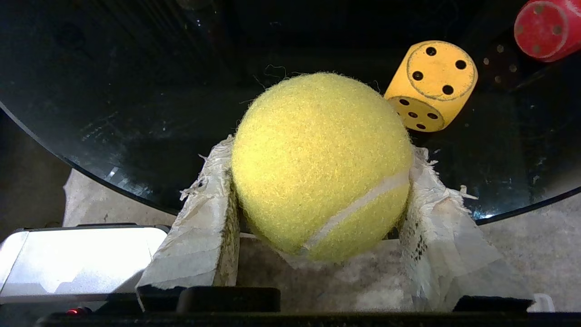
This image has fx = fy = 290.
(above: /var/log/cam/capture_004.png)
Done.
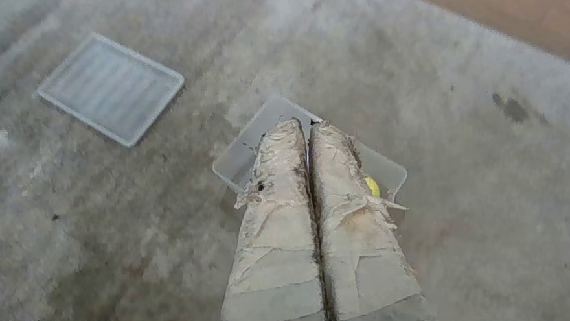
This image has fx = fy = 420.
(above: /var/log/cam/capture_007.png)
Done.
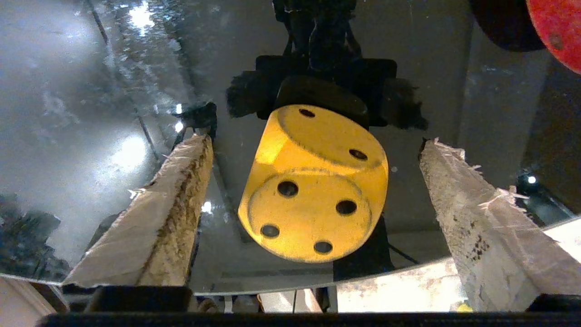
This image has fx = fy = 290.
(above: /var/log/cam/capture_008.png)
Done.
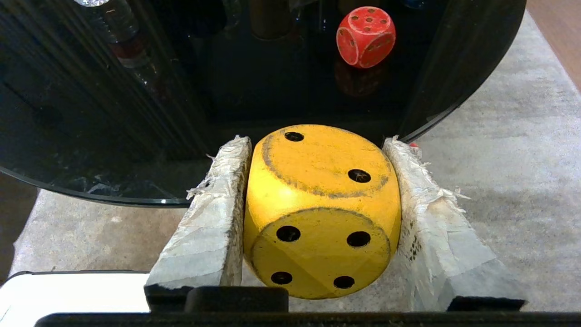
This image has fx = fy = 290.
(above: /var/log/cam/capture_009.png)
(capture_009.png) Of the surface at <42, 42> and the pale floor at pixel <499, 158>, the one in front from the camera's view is the surface at <42, 42>.
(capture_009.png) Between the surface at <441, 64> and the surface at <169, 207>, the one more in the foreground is the surface at <169, 207>.
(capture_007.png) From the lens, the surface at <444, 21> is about 0.88 m away.
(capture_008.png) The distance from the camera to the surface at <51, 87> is 0.16 m.
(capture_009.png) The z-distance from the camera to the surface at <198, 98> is 0.34 m.
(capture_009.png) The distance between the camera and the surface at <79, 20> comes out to 0.42 m.
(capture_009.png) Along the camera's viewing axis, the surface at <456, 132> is 0.80 m out.
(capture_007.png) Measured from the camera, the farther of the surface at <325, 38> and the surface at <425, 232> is the surface at <325, 38>.
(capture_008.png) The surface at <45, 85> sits 0.16 m from the camera.
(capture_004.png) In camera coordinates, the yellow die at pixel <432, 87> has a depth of 0.19 m.
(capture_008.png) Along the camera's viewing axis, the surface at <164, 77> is 0.15 m out.
